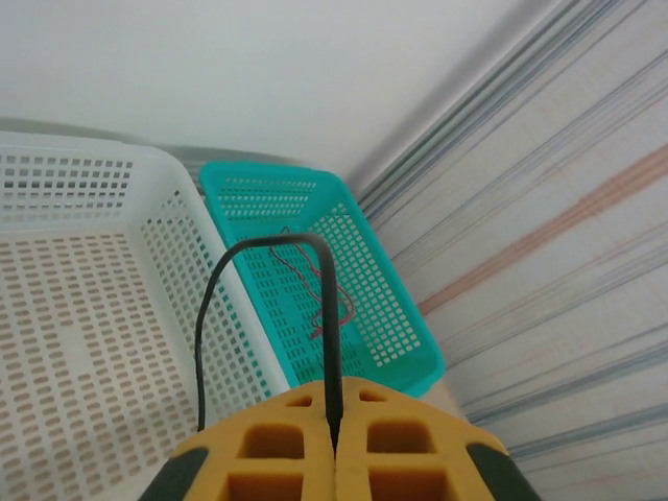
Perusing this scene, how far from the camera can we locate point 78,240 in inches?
17.45

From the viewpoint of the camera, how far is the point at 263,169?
0.553 m

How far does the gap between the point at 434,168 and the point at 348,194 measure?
0.722 ft

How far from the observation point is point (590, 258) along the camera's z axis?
619 millimetres

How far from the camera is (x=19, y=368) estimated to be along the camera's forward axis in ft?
1.141

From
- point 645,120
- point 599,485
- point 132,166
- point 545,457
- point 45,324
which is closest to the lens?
point 45,324

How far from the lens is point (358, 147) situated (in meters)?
0.797

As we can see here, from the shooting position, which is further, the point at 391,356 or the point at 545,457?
the point at 545,457

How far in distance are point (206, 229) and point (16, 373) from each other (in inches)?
8.18

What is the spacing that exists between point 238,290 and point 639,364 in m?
0.588

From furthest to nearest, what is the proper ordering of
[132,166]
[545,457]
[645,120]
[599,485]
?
[545,457] → [599,485] → [645,120] → [132,166]

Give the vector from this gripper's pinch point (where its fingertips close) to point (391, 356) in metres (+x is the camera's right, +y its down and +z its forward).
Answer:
(0.091, 0.126, 0.508)

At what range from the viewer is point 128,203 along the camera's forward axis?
18.54 inches

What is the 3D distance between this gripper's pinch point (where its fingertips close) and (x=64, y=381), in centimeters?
37.1

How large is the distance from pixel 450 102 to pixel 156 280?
1.903 feet

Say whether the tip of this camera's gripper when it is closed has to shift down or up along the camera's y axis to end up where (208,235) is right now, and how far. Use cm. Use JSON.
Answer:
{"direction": "up", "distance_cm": 4.8}

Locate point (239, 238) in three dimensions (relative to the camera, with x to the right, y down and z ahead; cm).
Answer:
(-13.1, -1.4, 59.4)

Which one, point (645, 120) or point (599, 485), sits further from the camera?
point (599, 485)

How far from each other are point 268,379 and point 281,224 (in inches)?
12.72

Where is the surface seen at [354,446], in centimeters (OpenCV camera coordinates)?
(0.4, 3.1, 6.3)

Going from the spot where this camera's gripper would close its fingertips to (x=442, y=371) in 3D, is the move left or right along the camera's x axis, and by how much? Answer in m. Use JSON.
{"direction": "right", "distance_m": 0.151}

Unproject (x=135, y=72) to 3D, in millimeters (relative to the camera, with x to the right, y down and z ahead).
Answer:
(-208, -188, 431)

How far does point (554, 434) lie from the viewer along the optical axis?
0.671 meters

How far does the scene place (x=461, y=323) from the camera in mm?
764

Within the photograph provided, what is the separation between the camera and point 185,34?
1.376 ft

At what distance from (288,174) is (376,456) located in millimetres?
549

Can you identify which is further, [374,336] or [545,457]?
[545,457]
